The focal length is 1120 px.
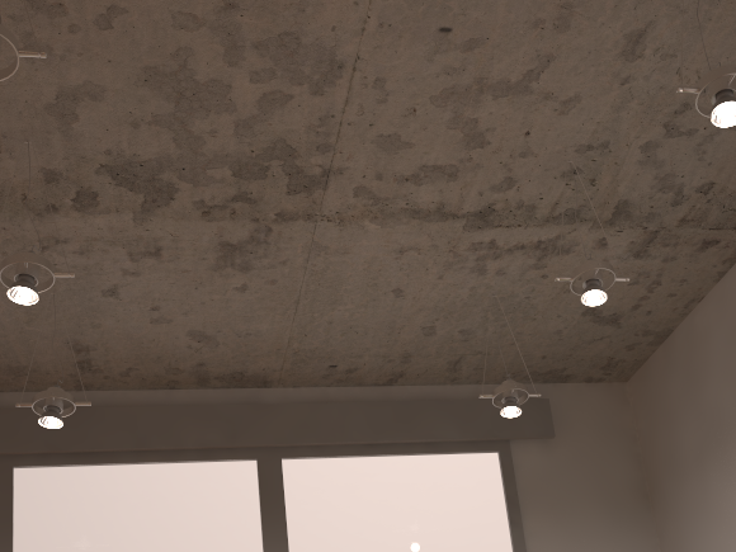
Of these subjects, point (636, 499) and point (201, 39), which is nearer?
point (201, 39)

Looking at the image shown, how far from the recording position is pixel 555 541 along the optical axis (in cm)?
452

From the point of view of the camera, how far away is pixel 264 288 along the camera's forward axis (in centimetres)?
392

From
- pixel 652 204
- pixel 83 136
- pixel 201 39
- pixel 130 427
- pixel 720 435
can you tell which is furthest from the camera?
pixel 130 427

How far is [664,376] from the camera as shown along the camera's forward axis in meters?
4.60

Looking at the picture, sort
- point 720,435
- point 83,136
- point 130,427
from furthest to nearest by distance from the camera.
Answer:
point 130,427 > point 720,435 > point 83,136

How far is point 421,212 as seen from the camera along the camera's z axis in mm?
3596

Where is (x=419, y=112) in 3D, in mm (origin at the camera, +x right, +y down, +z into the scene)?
(143, -439, 3160)

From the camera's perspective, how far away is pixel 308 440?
14.8 feet

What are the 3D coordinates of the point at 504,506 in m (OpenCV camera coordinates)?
(0.56, 0.95, 4.55)

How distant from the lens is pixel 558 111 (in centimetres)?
321

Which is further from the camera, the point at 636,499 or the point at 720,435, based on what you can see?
the point at 636,499

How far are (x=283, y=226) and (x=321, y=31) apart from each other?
34.2 inches

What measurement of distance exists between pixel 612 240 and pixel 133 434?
1.97 metres

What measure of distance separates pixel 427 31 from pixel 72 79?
0.88 meters

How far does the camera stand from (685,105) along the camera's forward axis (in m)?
3.24

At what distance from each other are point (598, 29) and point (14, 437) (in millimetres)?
2665

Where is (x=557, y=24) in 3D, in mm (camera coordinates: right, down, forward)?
(477, -619, 2909)

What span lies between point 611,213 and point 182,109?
145cm

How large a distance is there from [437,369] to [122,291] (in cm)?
140

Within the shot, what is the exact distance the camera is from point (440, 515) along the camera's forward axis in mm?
4480

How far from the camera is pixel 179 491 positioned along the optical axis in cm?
435

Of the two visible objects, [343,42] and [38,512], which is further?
[38,512]
